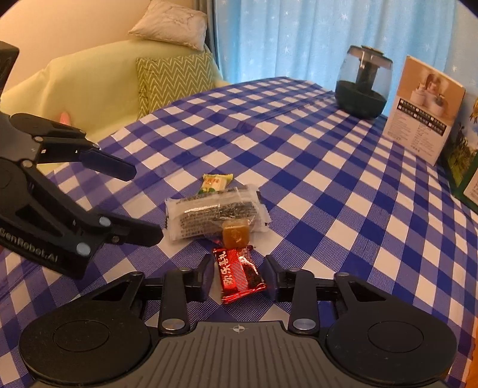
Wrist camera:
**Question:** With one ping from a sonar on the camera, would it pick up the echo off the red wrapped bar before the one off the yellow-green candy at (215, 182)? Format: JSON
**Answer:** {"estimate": "yes"}

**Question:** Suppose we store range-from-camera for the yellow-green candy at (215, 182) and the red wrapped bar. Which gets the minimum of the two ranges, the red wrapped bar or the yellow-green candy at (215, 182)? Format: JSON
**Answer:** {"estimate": "the red wrapped bar"}

